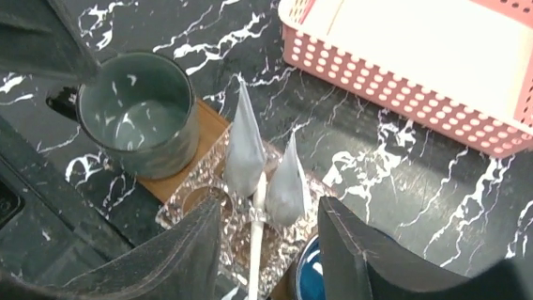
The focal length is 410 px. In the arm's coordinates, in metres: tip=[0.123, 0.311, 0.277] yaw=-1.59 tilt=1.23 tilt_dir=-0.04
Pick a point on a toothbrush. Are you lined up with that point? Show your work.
Toothbrush: at (256, 266)
Going straight down, the gripper lands at: (251, 251)
Gap right in the image ≈ 0.004 m
Gap up in the image ≈ -0.011 m
Image right, in the arm's axes = (cos(yaw), sin(yaw)) = (cos(-1.59), sin(-1.59)) = (-0.019, -1.000)
Image up, in the arm's axes = (-sin(yaw), cos(yaw)) = (1.000, -0.019)
Move = gap right × image right + gap up × image up = 0.004 × (-0.019, -1.000) + (-0.011) × (1.000, -0.019) = (-0.011, -0.004) m
Goal = tip + move = (0.123, 0.311) + (-0.011, -0.004) = (0.112, 0.307) m
Distance to move = √((-0.011)² + (-0.004)²) = 0.012 m
Lined up (within 0.02 m)? 0.012 < 0.02, so yes
